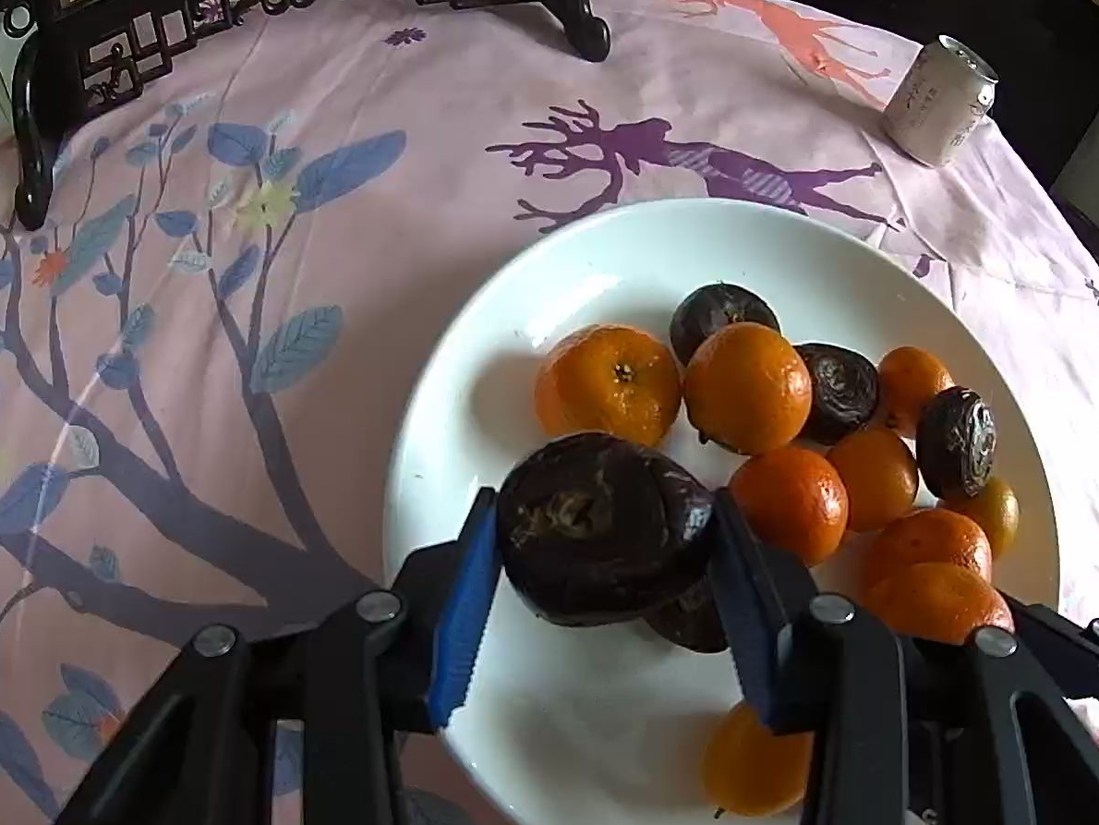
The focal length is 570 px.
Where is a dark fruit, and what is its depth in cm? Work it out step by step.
Pixel: (604, 526)
Edge pixels: (498, 529), (706, 529)
Size in pixels = 706 - 498 = 208 px
Actual size ≈ 4.2 cm
Depth = focal length × actual size / size in pixels = 570 × 4.2 / 208 = 11.5 cm
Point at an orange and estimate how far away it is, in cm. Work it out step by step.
Pixel: (609, 380)
Edge pixels: (537, 377), (681, 388)
Size in pixels = √((681 - 537)² + (388 - 377)²) = 144 px
Actual size ≈ 4.3 cm
Depth = focal length × actual size / size in pixels = 570 × 4.3 / 144 = 17.0 cm
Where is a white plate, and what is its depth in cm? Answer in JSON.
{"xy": [584, 730], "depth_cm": 13.7}
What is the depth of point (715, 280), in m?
0.226
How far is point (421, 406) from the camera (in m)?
0.152
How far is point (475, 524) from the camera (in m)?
0.104
